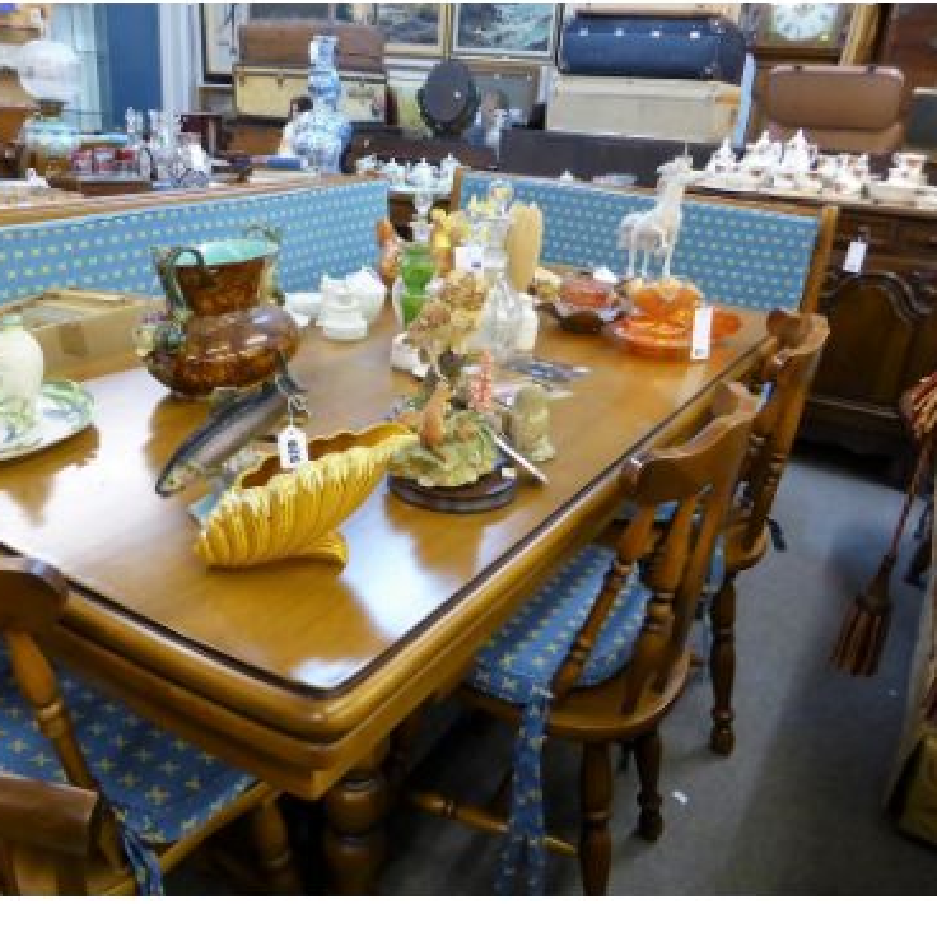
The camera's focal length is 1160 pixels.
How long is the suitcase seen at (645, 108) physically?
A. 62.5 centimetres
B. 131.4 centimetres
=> A. 62.5 centimetres
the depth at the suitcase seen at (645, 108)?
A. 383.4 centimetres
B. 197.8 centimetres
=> A. 383.4 centimetres
